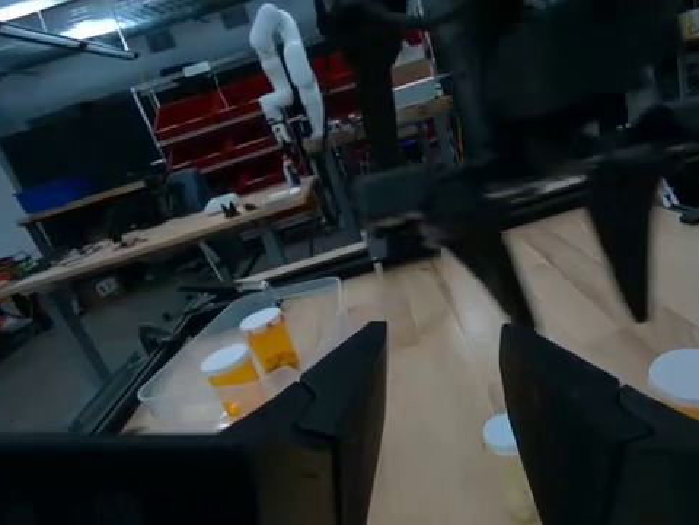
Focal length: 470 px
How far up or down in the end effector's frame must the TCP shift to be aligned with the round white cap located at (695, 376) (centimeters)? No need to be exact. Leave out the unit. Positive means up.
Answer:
-9
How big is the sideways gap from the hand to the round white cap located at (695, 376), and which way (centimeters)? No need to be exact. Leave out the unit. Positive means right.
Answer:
+14
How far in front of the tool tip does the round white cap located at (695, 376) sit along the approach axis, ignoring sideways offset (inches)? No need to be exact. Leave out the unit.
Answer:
5
